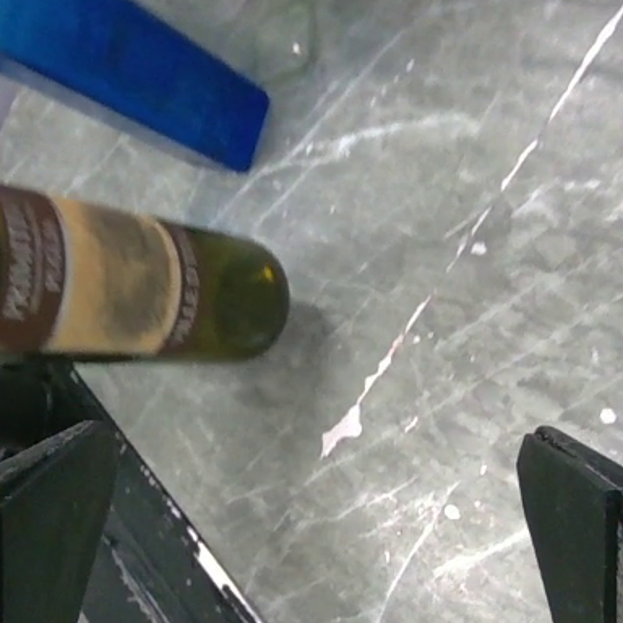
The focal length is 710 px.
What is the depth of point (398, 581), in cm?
38.3
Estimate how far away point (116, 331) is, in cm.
30.7
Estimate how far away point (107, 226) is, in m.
0.30
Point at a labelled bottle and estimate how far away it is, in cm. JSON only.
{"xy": [4, 273], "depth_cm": 25.7}
